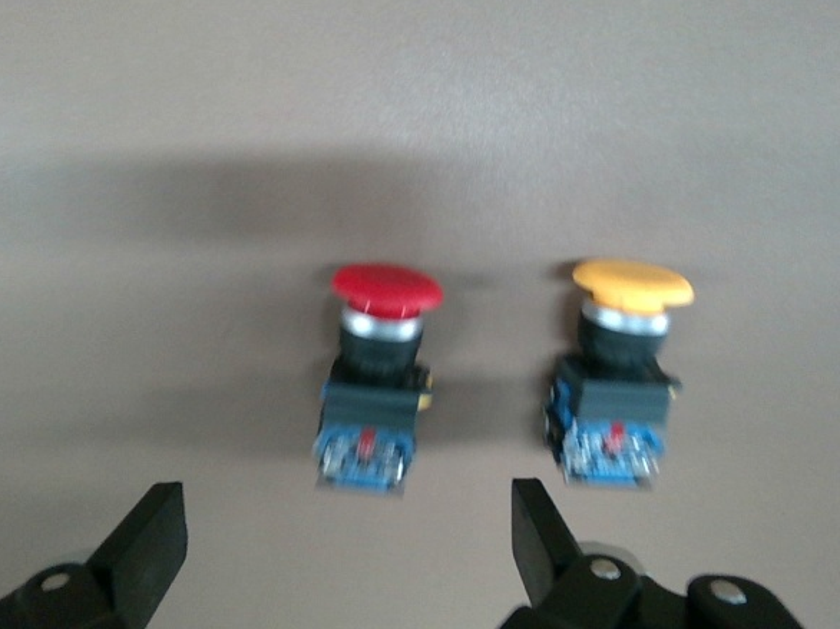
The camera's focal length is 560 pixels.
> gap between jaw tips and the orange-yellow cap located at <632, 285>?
Around 11.2 centimetres to the orange-yellow cap located at <632, 285>.
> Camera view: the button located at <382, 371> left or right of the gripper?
right
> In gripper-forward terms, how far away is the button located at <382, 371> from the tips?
About 3.1 centimetres, forward only.
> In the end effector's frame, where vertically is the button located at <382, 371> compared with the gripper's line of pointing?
Shift 2.7 centimetres up to line up.
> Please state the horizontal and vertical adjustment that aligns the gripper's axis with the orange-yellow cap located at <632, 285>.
To center the orange-yellow cap located at <632, 285> on the tool axis, the gripper moves 9.3 centimetres right and 5.8 centimetres up.
